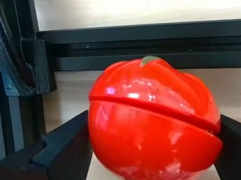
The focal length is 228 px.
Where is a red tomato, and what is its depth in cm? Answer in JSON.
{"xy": [153, 122], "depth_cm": 7.5}
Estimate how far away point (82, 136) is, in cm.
8.6
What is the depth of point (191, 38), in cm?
9.8
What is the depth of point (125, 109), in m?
0.077
